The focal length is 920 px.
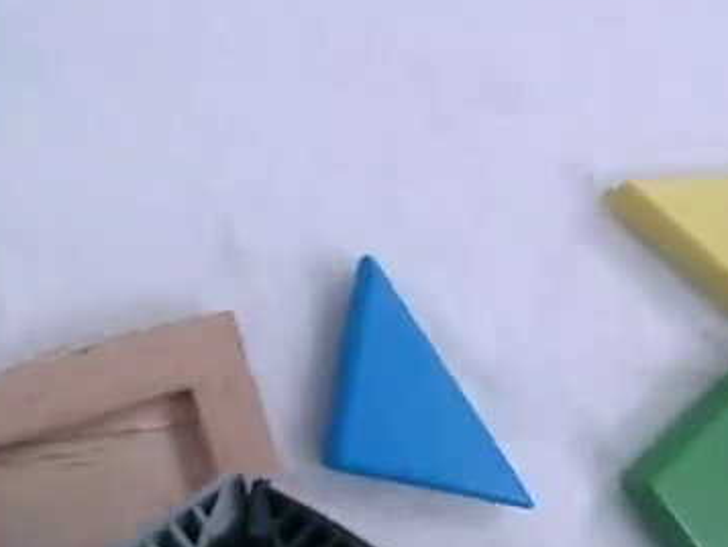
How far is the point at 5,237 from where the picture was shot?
138 millimetres

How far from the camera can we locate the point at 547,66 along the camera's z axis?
0.556 feet

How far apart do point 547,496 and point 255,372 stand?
0.05 meters

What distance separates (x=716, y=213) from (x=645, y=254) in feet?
0.04

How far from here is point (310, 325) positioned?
0.15 m

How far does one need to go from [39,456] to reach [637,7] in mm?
131

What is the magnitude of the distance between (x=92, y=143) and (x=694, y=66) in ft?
0.36

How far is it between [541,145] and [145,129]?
0.224ft

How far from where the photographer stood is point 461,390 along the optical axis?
14.5cm

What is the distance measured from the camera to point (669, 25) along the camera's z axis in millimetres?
178

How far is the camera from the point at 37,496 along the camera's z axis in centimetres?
13.3

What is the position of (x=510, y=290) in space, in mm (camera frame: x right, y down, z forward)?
(25, 3, 160)

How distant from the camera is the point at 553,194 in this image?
0.17 meters

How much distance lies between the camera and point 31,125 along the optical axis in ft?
0.47

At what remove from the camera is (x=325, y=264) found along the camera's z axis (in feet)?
0.50

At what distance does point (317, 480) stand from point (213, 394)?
0.87 inches

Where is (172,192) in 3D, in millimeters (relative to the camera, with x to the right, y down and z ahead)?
(-31, -13, 146)

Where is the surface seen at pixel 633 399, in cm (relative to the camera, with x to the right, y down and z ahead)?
(4.6, 2.2, 16.2)

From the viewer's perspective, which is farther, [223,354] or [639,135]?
[639,135]

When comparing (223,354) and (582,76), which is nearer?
(223,354)
